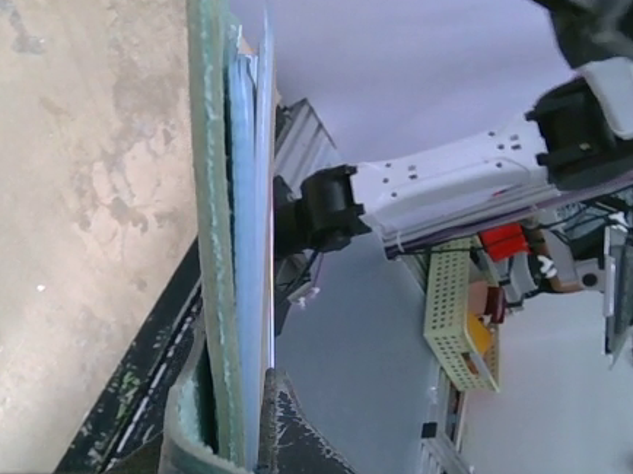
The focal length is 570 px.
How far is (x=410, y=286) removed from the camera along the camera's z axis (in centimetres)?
109.7

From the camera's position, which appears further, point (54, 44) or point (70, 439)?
point (54, 44)

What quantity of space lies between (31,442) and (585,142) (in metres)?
0.539

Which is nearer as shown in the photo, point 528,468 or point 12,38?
point 12,38

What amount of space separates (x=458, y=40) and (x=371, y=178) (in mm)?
317

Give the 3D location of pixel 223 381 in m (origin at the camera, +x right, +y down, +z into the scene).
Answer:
(-0.015, 0.024, 0.090)

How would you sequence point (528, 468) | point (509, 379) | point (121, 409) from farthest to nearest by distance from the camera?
point (509, 379), point (528, 468), point (121, 409)

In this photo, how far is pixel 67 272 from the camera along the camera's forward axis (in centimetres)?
47.8

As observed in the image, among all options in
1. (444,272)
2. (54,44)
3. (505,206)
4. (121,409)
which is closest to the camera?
(121,409)

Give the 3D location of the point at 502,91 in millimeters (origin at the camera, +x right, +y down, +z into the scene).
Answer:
(269, -209, 857)

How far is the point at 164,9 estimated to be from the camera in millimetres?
704

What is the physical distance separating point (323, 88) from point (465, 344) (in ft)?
1.708

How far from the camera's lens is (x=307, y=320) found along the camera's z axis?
2.506 ft

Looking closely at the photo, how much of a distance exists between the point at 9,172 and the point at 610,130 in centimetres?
51.9

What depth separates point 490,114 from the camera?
88.3 centimetres

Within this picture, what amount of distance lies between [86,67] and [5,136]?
0.135m

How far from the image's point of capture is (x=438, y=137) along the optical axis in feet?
3.054

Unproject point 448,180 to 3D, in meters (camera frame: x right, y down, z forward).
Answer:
(0.136, -0.058, 0.605)

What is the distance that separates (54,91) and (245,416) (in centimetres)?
51.5

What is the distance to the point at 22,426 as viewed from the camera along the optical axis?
0.403 meters

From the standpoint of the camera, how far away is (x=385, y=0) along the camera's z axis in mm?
816

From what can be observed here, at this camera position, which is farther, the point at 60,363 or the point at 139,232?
the point at 139,232

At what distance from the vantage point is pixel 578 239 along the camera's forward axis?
97.4cm
